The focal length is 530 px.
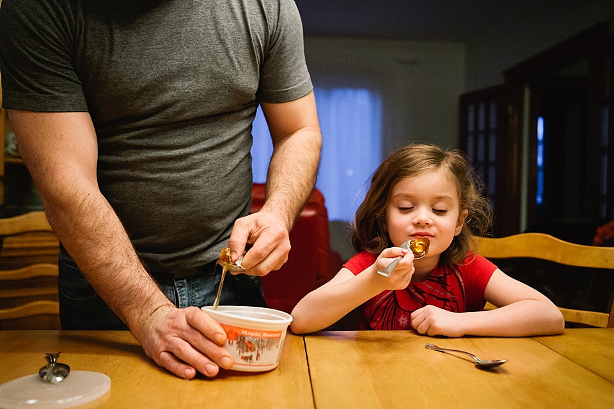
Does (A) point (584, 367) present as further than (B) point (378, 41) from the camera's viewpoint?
No

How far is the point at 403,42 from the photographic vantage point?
8.26 m

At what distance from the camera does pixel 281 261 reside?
96 centimetres

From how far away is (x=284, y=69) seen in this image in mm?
1303

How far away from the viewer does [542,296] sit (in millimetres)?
1193

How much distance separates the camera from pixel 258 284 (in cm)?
136

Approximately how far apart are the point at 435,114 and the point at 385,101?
815mm

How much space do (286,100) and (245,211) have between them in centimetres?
30

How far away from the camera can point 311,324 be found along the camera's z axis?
1.06 m

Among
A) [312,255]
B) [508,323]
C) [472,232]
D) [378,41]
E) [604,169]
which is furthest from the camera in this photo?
[378,41]

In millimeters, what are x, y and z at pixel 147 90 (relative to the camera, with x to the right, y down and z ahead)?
(-340, -243, 1136)

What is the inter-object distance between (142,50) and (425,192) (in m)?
0.73

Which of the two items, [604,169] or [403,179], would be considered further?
[604,169]

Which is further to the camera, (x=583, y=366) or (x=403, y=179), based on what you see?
(x=403, y=179)

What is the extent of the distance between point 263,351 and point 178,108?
0.60 meters

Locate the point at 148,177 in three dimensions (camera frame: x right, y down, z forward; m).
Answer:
(-0.35, -0.06, 1.17)

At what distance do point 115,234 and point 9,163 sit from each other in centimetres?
335

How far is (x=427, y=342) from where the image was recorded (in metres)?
1.01

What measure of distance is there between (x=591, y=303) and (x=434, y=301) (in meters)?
2.52

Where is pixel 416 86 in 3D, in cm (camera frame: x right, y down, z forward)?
(170, -183, 827)

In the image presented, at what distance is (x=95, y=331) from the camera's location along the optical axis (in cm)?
107

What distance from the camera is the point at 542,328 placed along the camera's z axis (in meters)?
1.09

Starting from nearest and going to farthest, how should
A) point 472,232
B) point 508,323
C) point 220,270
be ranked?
point 508,323, point 220,270, point 472,232
